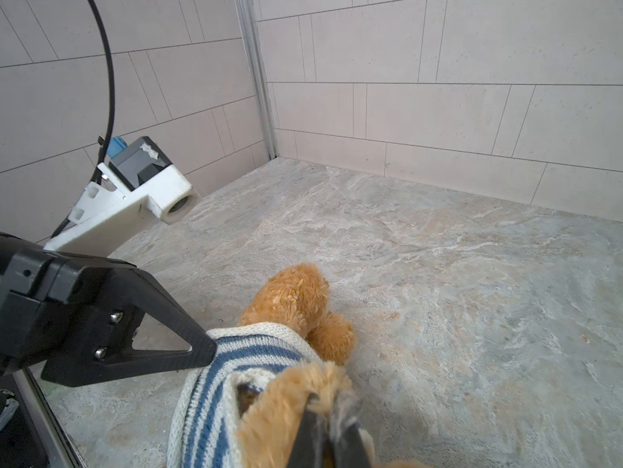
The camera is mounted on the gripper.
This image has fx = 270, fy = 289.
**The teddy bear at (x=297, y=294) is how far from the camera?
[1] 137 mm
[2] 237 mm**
2

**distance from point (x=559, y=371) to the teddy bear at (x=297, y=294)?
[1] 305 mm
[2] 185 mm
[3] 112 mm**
1

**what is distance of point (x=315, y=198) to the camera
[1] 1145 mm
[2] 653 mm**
2

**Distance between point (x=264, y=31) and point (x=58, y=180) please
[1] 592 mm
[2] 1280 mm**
1

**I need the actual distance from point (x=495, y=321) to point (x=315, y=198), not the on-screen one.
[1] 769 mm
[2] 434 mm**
2

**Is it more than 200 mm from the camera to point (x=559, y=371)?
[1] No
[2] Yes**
2

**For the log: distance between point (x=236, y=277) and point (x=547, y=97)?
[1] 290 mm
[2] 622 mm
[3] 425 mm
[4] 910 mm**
2

